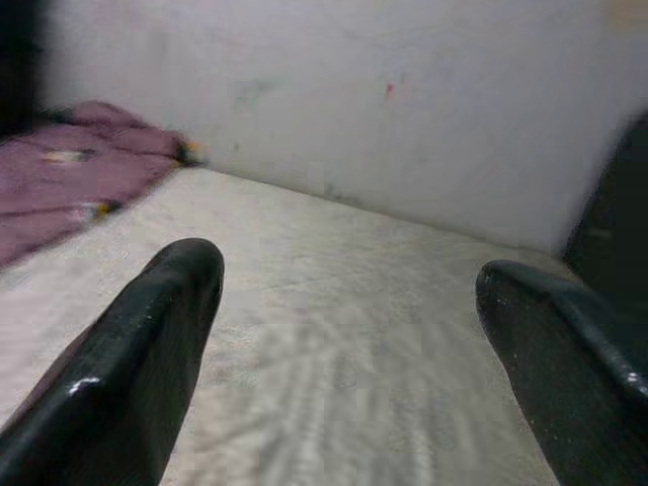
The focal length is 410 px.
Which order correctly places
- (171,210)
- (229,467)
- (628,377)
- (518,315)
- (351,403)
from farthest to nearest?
(171,210) → (351,403) → (229,467) → (518,315) → (628,377)

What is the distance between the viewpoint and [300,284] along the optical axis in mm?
873

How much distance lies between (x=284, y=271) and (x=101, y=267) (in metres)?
0.356

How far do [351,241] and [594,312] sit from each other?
106.8 cm

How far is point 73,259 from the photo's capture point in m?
0.777

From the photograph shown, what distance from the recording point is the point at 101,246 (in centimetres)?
83.6

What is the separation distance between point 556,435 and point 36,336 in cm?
70.3

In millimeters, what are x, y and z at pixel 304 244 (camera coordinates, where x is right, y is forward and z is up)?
(-52, 1046, -10)

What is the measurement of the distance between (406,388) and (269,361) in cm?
22.6

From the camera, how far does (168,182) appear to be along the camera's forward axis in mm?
1208

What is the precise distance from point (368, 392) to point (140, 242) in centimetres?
57.3

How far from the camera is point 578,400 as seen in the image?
0.215ft

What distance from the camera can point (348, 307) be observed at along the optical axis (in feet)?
2.747

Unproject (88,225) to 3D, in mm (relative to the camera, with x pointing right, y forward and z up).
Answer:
(-512, 890, 33)

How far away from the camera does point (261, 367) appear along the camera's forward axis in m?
0.637

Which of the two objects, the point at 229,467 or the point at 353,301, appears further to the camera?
the point at 353,301

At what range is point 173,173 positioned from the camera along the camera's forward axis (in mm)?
1281

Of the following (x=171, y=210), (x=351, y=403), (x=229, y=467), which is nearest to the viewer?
(x=229, y=467)

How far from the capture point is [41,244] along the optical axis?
78.5 cm

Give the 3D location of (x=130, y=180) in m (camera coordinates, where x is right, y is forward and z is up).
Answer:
(-0.513, 1.082, 0.157)

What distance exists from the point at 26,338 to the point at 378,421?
1.701ft

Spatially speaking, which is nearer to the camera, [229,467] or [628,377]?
[628,377]

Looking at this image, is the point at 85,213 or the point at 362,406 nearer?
the point at 362,406
